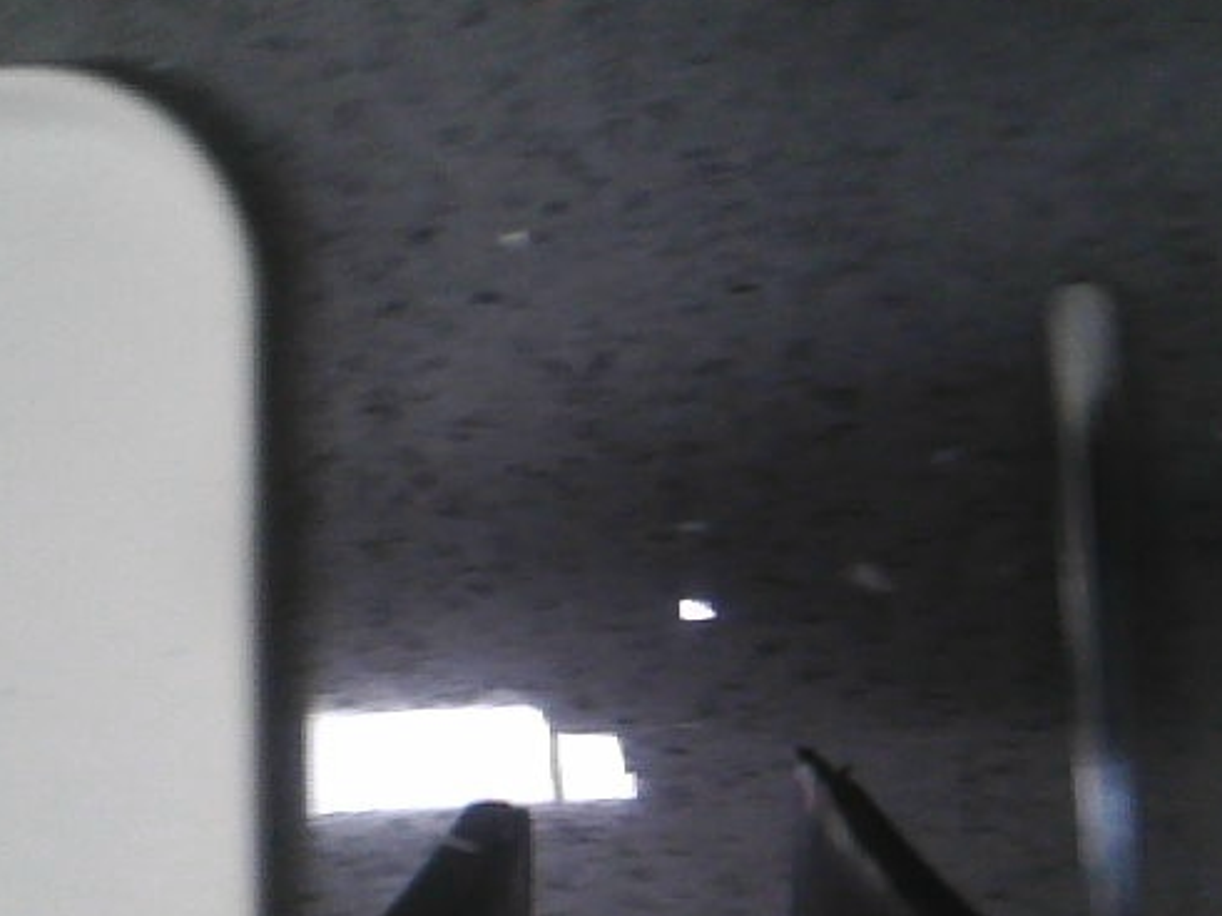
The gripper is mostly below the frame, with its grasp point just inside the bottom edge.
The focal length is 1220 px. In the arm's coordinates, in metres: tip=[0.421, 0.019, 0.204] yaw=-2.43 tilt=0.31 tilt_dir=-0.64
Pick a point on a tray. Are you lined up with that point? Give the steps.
Tray: pixel (53, 528)
Where the gripper would land: (706, 712)
Error right in the image ≈ -0.105 m
Error up in the image ≈ 0.033 m
Image right, in the arm's axes = (cos(yaw), sin(yaw)) = (cos(-2.43), sin(-2.43)) = (-0.757, -0.653)
Image up, in the arm's axes = (-sin(yaw), cos(yaw)) = (0.653, -0.757)
Move = error right · image right + error up · image up = -0.105 · (-0.757, -0.653) + 0.033 · (0.653, -0.757) = (0.101, 0.044) m
Target = tip + move = (0.421, 0.019) + (0.101, 0.044) = (0.522, 0.063) m
Distance to move = √(0.101² + 0.044²) = 0.110 m
Lined up (within 0.02 m)? 0.110 ≥ 0.02, so no
